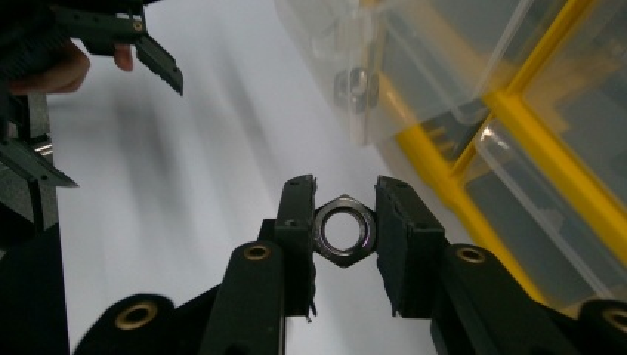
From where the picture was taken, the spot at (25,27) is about 18.8 centimeters away.
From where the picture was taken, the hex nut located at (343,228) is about 26.6 centimeters away.
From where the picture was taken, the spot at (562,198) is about 15.7 centimeters away.
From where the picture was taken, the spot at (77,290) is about 25.6 centimeters away.
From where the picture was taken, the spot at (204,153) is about 30.6 centimeters away.
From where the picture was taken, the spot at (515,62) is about 14.6 centimeters away.
